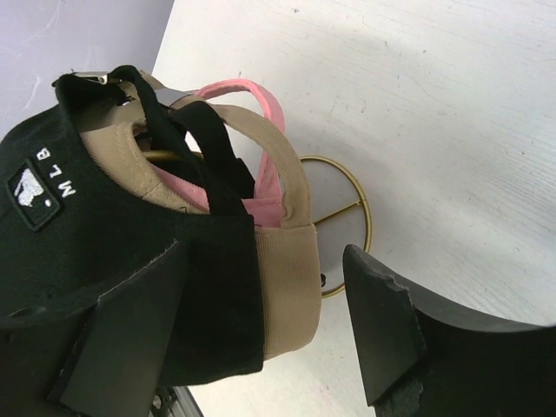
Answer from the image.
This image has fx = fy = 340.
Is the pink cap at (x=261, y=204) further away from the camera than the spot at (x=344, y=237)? No.
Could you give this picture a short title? Three Caps Nested Together
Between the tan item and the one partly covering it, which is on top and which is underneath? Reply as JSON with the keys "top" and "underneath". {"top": "black cap", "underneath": "tan cap"}
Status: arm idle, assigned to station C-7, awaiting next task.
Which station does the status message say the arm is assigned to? The arm is assigned to station C-7.
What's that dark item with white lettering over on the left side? a black MLB cap
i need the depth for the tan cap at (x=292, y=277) 175 millimeters.
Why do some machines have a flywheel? A flywheel stores rotational energy, which helps keep a machine's speed steady.
